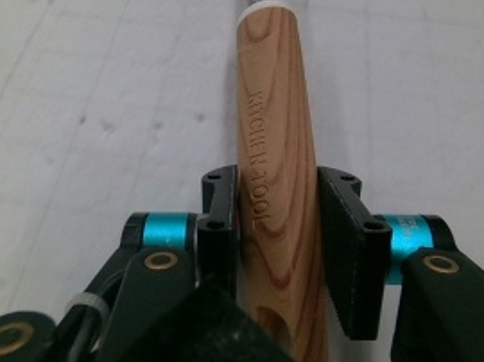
The wooden handle width? Answer in a sentence. -> The width across the wooden handle works out to 1.7 centimetres.
What's the camera's distance to the wooden handle? Answer in a sentence. -> The z-distance from the camera to the wooden handle is 8.9 centimetres.
